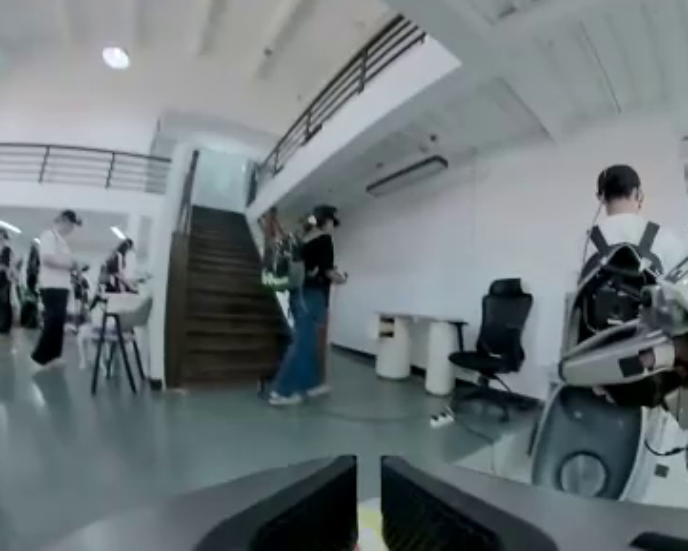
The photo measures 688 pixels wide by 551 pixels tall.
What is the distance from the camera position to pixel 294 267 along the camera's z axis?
210.2 cm

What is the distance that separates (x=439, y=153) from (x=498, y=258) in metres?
1.40

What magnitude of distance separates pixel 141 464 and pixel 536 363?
2.86 meters

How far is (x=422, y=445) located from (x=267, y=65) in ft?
24.95

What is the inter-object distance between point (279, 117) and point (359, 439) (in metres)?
7.54

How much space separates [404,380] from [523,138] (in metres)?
2.83

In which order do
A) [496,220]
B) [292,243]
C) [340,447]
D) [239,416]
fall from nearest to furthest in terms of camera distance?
[340,447] → [239,416] → [292,243] → [496,220]

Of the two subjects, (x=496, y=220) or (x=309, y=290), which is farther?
(x=496, y=220)

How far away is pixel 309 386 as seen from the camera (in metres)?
2.27

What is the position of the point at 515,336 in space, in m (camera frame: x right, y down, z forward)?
(1.389, 0.471, 2.042)

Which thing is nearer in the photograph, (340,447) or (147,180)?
(340,447)

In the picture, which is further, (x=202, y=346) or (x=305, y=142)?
(x=305, y=142)

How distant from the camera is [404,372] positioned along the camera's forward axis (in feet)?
9.94

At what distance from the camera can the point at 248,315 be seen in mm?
3400

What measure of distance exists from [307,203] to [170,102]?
4436 mm

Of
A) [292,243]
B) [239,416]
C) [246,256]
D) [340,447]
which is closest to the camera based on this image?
[340,447]

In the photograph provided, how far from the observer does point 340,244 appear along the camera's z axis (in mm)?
5100

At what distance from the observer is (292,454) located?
1.33 metres

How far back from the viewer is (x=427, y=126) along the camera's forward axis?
2.67 meters

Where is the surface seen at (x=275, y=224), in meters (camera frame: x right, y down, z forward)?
(-1.083, -0.821, 4.545)

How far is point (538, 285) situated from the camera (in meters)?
2.21

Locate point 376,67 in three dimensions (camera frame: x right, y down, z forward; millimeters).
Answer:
(302, -2260, 2811)

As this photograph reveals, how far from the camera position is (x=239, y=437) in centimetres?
147.1
